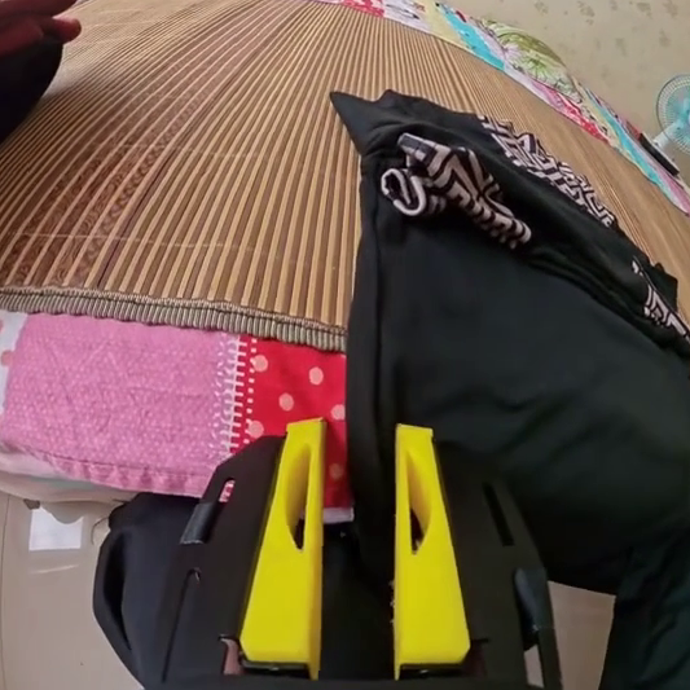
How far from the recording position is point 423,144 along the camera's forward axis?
0.896ft

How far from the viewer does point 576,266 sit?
0.34 meters

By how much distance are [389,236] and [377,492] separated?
0.608ft

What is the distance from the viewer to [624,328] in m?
0.33

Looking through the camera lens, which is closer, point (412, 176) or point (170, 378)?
point (170, 378)

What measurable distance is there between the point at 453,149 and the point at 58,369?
317 millimetres

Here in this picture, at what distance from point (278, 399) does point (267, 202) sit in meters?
0.16

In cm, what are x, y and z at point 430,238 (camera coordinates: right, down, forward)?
(6.8, -8.8, 29.5)

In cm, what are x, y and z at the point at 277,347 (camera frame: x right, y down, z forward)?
(-4.0, 0.1, 21.7)

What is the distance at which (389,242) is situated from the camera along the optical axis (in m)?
0.27

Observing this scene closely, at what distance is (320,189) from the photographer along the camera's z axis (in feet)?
1.00

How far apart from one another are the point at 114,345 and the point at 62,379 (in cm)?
3.6

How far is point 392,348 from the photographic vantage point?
223mm

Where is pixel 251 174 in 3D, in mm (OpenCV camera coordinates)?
(-76, -144, 290)

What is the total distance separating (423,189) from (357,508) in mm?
243

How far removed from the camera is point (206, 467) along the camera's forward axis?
0.19m

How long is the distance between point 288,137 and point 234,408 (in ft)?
0.89

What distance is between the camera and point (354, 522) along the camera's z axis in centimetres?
21.6

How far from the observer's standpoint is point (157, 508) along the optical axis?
204mm

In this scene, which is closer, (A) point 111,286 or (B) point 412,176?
(A) point 111,286

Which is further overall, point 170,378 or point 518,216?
point 518,216
